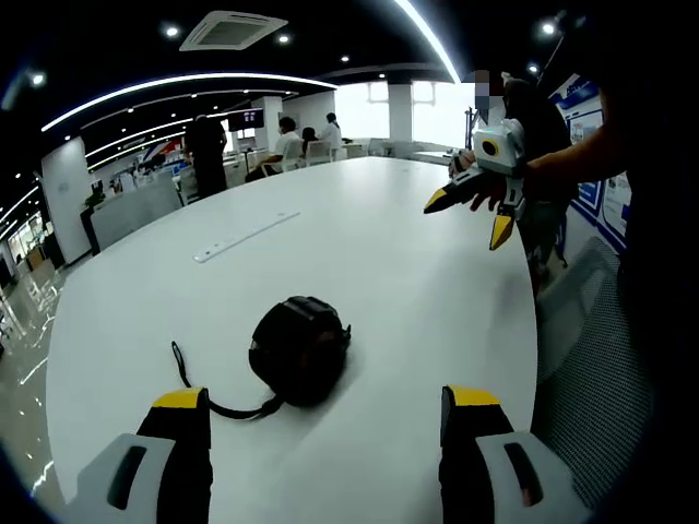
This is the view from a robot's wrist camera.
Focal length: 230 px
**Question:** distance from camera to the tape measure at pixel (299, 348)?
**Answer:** 0.160 m

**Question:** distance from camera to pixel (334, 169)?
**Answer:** 1.234 m

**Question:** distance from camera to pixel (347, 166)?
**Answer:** 1.328 m

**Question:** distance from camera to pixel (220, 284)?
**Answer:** 0.351 m

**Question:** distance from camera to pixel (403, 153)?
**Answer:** 4.670 m

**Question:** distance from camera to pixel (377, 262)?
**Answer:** 0.388 m

